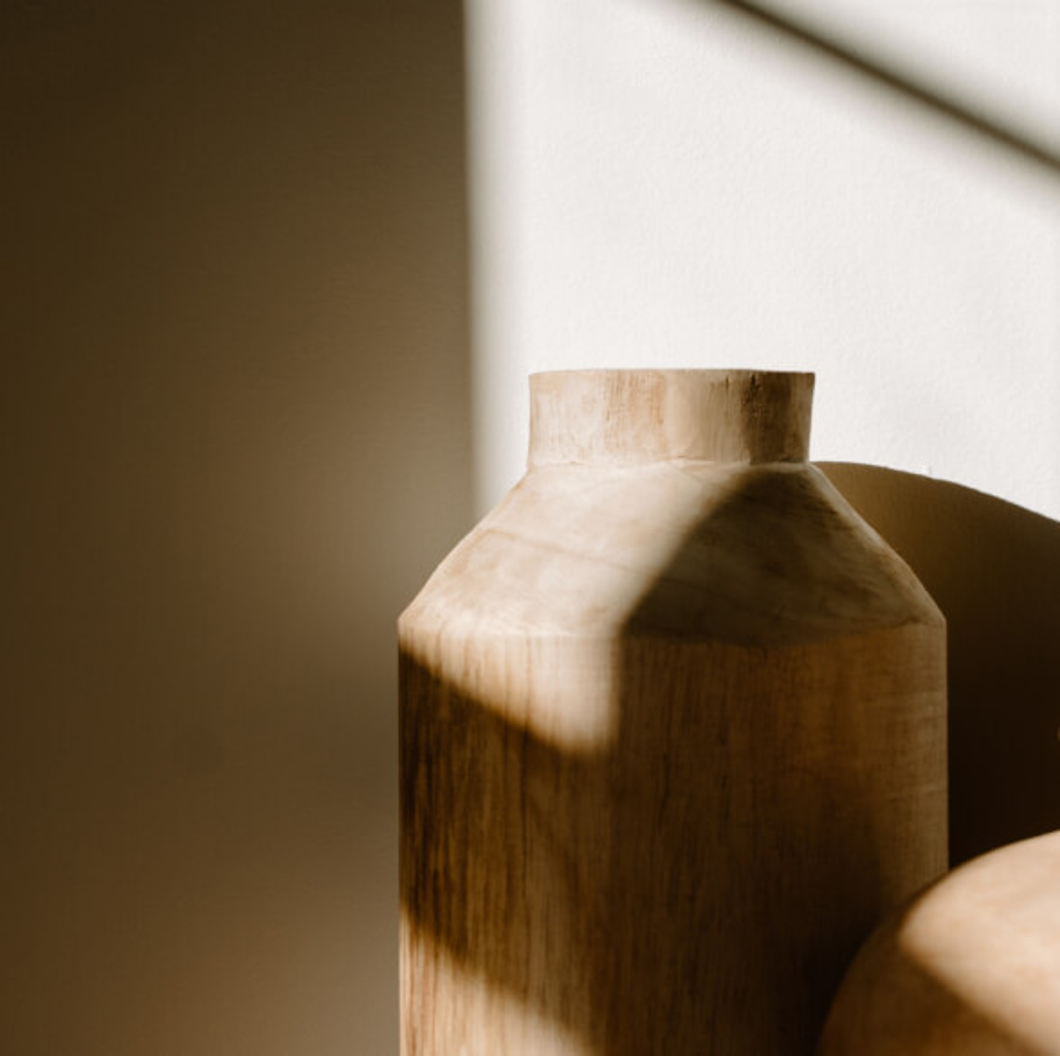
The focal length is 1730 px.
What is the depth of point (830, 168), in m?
0.617
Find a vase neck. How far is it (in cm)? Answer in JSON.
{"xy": [667, 417], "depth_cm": 48.6}
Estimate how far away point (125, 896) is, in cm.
60.9
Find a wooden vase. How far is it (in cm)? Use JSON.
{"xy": [664, 734], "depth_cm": 45.1}
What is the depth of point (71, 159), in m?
0.595
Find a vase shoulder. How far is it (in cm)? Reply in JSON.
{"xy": [673, 559], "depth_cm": 46.2}
